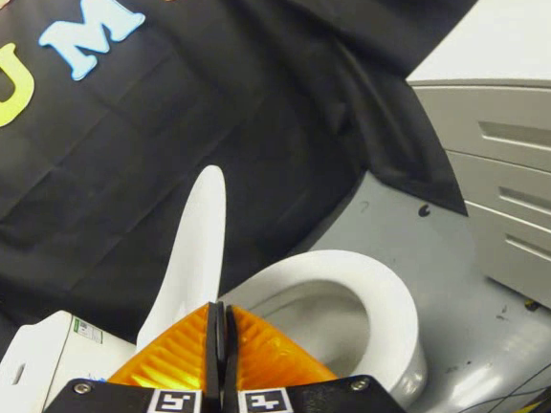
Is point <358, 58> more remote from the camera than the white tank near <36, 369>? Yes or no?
yes
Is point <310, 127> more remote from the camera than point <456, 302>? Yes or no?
yes
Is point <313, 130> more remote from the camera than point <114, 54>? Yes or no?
yes
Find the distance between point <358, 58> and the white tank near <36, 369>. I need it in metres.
1.234
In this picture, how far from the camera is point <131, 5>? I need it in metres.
0.875
